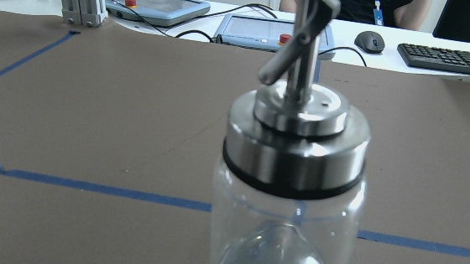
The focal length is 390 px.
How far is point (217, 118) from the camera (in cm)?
46.1
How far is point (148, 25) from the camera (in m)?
1.03
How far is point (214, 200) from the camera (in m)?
0.15
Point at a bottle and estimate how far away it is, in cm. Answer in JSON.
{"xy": [289, 178], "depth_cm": 12.3}
